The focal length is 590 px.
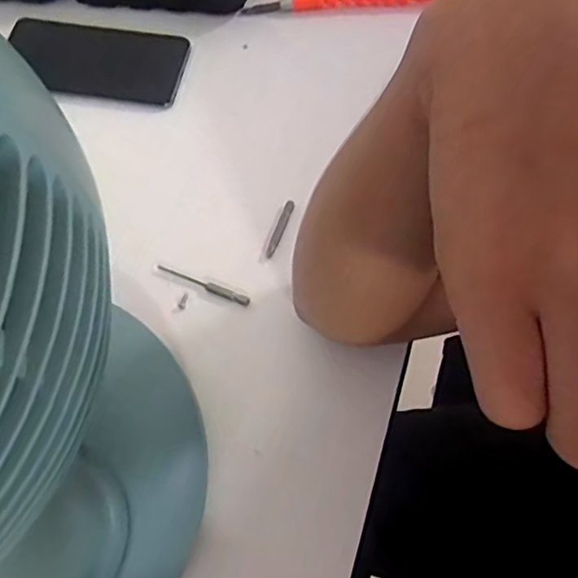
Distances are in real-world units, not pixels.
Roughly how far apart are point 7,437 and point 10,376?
1.8cm

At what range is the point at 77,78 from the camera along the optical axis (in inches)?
25.03

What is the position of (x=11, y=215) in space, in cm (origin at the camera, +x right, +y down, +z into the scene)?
(-7.6, -2.0, 16.2)

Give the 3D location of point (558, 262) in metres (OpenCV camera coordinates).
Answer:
(0.059, -0.006, 0.130)

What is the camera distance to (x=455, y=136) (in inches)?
5.85

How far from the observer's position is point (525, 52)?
140 mm

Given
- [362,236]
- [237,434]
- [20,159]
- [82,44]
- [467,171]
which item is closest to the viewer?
[467,171]

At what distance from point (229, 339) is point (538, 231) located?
309 millimetres

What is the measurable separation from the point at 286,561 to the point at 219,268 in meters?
0.21

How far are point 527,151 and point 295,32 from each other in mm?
441

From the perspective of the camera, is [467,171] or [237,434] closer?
[467,171]

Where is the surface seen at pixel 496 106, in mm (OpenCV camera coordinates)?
(49, -43, 141)

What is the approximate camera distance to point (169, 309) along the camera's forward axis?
16.96 inches

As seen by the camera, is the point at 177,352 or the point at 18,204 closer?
the point at 18,204

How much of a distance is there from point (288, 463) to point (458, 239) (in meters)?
0.29

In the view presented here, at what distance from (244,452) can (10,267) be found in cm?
27.4

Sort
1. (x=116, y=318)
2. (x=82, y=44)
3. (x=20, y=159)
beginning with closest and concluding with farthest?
(x=20, y=159), (x=116, y=318), (x=82, y=44)

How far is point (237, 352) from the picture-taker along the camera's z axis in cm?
42.0

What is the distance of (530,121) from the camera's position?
136 mm

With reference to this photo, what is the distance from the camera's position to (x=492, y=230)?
0.459ft

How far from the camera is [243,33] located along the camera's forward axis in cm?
52.2

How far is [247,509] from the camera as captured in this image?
0.39 m

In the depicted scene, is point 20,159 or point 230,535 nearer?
point 20,159
